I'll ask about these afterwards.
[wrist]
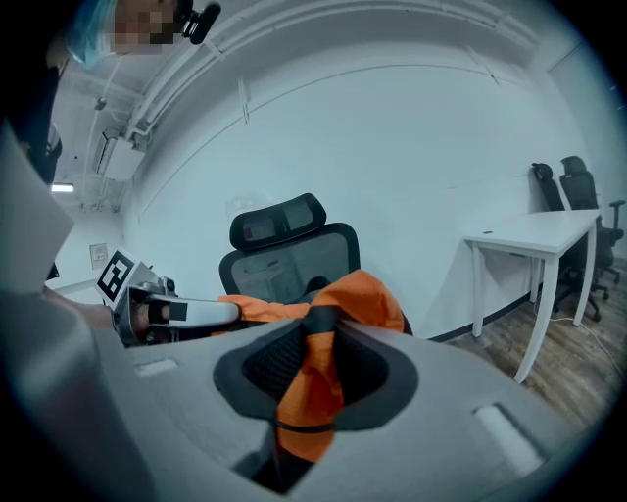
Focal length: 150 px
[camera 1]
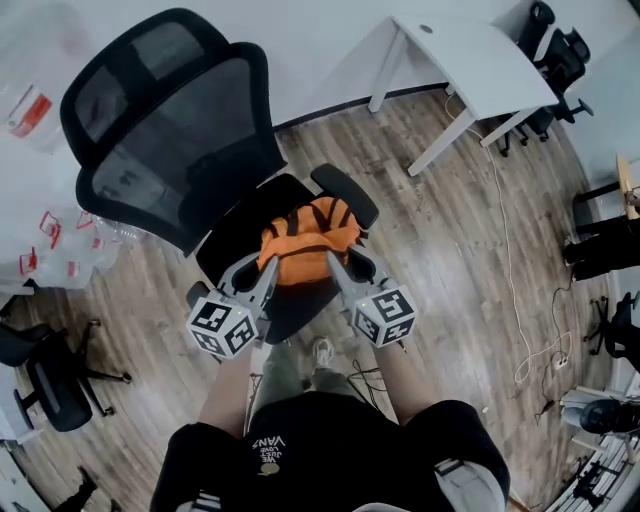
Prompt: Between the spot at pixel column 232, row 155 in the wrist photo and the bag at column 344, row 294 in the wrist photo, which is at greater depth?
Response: spot at pixel column 232, row 155 in the wrist photo

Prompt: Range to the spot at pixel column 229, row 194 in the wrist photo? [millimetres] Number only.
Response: 1069

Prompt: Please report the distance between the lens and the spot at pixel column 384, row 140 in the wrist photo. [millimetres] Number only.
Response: 777

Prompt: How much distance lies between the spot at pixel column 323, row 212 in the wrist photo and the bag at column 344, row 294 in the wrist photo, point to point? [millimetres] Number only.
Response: 434

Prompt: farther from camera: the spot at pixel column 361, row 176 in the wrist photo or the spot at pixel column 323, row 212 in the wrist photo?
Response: spot at pixel column 361, row 176 in the wrist photo

